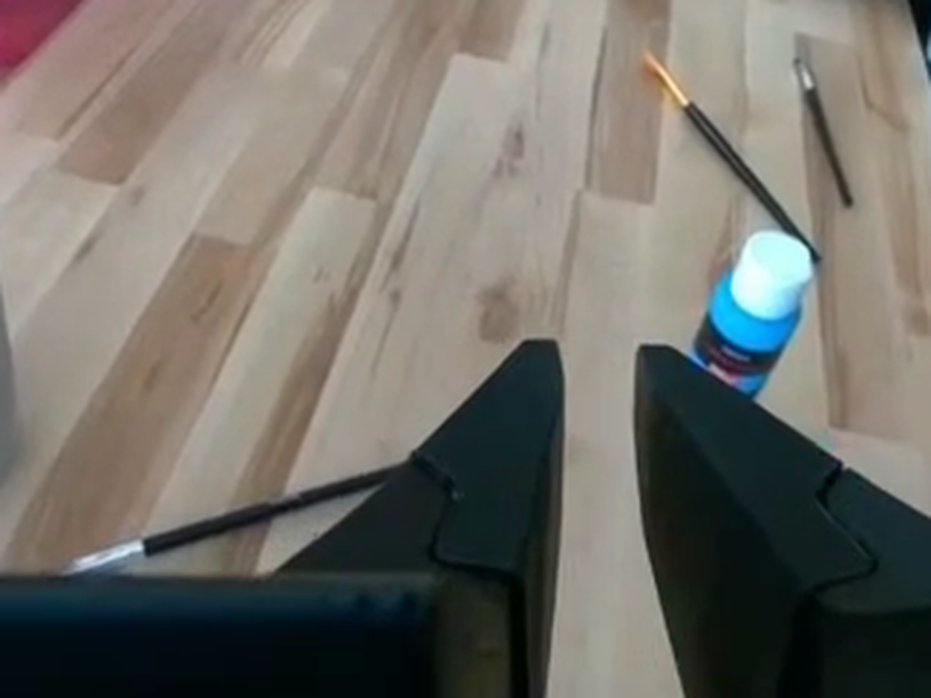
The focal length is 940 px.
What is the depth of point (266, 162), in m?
0.490
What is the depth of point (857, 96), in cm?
61.5
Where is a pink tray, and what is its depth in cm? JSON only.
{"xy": [18, 4], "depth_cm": 50.0}
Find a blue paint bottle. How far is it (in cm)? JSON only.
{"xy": [753, 310], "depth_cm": 35.3}
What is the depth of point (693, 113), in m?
0.568
